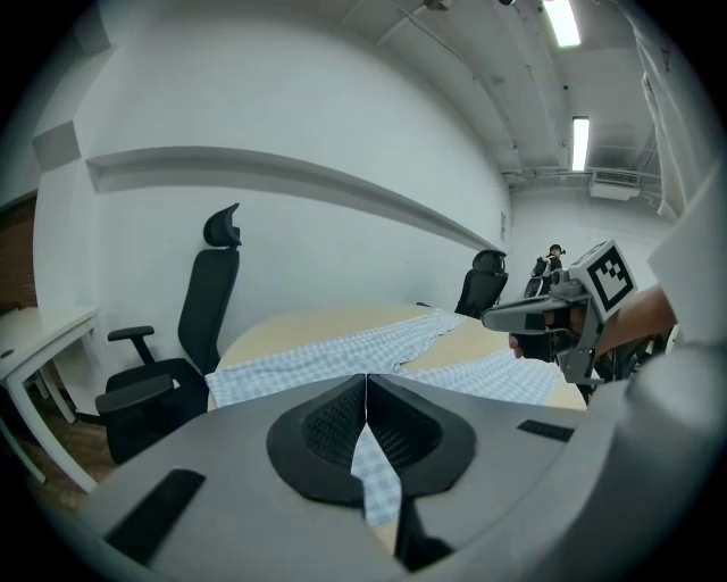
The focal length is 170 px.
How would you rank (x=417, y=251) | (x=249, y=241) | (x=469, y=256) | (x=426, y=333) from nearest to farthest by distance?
(x=426, y=333)
(x=249, y=241)
(x=417, y=251)
(x=469, y=256)

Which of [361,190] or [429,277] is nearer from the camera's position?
[361,190]

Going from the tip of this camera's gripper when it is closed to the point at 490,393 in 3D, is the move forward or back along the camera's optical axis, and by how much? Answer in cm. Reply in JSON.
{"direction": "forward", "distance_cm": 16.2}

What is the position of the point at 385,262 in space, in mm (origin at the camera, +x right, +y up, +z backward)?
(159, 223, -1373)

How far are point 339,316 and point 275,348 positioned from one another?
0.314 m

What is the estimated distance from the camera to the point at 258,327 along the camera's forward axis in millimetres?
498

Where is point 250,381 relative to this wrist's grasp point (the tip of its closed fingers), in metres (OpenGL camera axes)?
(-0.219, -0.115, -0.148)

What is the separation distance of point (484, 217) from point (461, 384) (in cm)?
273.3

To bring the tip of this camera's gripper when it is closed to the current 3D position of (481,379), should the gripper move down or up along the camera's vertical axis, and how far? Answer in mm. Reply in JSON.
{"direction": "down", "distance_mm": 149}

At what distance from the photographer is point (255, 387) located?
248 millimetres

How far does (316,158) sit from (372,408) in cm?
109.5

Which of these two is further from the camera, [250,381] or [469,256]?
[469,256]

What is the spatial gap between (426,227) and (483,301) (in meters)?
0.876

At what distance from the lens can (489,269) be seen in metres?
1.068

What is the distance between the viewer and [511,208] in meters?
3.091

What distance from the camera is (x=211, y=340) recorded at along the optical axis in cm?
45.4

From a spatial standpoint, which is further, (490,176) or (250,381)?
(490,176)

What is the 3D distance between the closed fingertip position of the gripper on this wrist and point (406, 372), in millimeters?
279

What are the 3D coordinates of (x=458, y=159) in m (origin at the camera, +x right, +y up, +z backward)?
(1.065, 1.502, -1.567)

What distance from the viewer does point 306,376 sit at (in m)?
0.302

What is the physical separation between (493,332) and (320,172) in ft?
3.951

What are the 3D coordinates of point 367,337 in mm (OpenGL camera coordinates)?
(4, -143, -507)

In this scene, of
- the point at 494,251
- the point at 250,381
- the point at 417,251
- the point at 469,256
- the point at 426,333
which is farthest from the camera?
the point at 469,256

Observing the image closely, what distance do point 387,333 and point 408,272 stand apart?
42.99 inches

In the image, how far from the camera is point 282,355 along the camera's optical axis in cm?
35.7

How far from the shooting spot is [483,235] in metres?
2.203

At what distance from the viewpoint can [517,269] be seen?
10.163 ft
